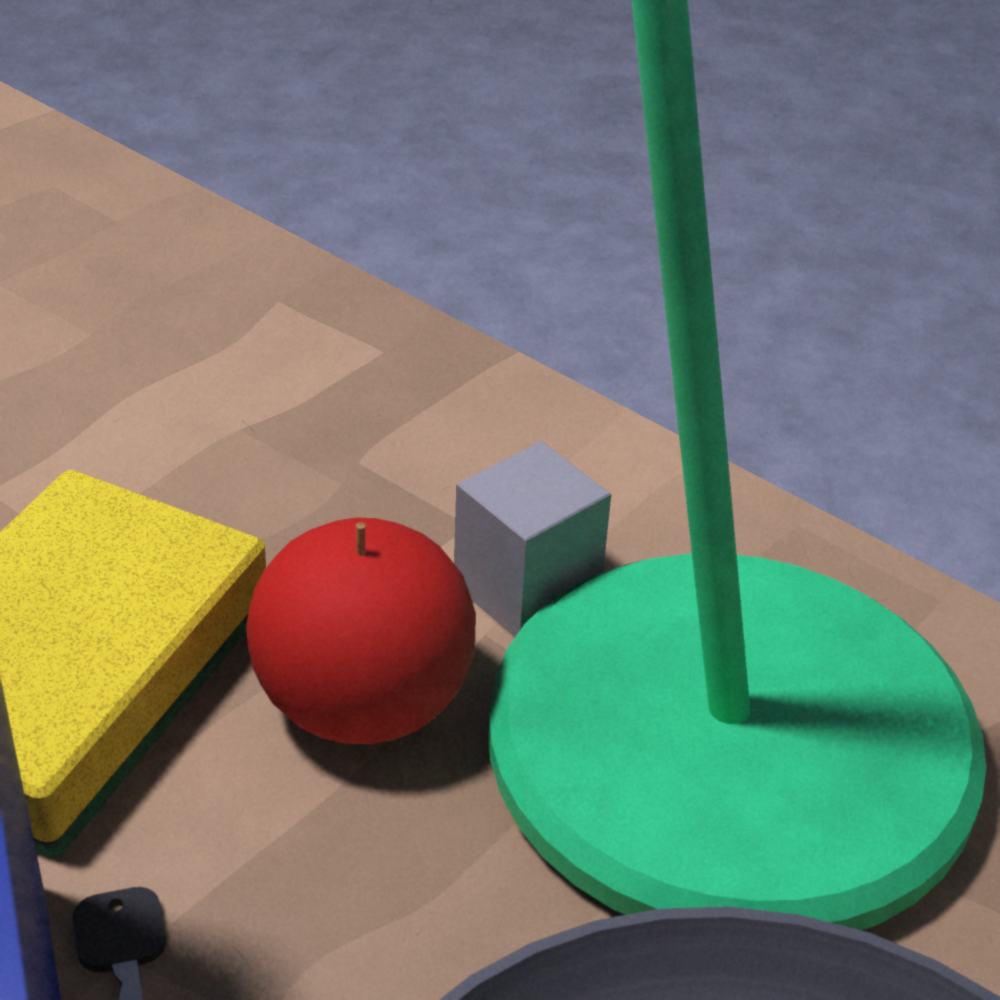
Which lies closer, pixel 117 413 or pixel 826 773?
pixel 826 773

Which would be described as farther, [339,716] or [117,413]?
[117,413]

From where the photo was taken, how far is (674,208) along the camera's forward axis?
1.357ft

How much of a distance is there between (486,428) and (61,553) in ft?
0.542

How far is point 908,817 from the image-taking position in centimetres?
49.5

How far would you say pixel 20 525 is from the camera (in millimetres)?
554

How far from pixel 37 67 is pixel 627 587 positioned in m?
2.167

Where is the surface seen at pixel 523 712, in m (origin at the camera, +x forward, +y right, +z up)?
(0.519, 0.007, -0.060)

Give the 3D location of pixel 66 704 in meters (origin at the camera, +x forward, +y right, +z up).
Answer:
(0.500, -0.119, -0.056)

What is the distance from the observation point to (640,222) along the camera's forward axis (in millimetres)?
2282

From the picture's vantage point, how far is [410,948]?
1.570 ft

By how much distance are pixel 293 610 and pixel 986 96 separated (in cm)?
227.7

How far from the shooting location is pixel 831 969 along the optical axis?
1.435 feet

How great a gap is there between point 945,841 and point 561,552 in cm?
14.1

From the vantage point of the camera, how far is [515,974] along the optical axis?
0.426 metres

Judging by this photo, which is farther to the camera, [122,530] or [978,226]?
[978,226]

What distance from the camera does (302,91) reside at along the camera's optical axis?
8.196 ft

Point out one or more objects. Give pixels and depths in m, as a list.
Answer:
- sponge (109, 636): 0.520 m
- block (528, 533): 0.538 m
